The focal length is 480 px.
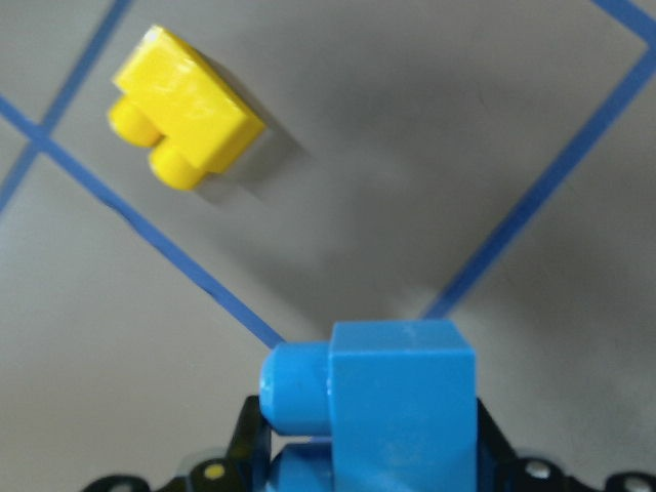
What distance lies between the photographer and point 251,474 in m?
0.122

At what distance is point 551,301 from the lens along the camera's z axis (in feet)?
0.790

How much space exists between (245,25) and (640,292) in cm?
24.6

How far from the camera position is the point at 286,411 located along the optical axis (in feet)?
0.429

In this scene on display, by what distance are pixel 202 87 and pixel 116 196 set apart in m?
0.092

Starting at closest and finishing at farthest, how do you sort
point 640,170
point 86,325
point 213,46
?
point 640,170 → point 213,46 → point 86,325

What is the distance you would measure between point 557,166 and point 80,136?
0.265 metres

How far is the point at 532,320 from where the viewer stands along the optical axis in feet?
0.795

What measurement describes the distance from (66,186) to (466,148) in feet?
0.760

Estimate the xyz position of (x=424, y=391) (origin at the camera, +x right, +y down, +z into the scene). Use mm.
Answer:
(24, 36, 121)

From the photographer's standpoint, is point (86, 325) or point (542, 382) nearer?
point (542, 382)

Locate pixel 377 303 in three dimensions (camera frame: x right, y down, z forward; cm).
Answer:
(2.6, 3.0, 25.9)

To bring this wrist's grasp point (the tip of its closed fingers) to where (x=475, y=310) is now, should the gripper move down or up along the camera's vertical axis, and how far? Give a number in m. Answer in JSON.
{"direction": "up", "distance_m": 0.025}

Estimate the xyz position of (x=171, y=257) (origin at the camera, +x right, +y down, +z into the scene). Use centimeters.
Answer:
(-9.3, 0.6, 27.7)

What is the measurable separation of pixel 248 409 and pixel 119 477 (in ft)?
0.144

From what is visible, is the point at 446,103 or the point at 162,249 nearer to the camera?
the point at 446,103

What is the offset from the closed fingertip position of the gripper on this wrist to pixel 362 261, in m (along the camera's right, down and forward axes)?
(0.005, -0.050, 0.098)

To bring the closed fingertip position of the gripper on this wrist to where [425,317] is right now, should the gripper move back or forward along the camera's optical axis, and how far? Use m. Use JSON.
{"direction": "forward", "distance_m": 0.093}

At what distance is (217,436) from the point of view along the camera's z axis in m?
0.283

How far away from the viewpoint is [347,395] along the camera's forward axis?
0.404 ft

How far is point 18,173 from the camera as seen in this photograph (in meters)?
0.288

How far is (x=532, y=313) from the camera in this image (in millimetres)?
242

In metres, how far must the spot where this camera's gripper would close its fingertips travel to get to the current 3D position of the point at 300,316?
0.113

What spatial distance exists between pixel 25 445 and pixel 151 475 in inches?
3.47

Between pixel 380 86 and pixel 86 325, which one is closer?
pixel 380 86

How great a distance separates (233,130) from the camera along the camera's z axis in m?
0.231

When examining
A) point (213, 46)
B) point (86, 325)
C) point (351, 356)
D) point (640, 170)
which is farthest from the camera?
point (86, 325)
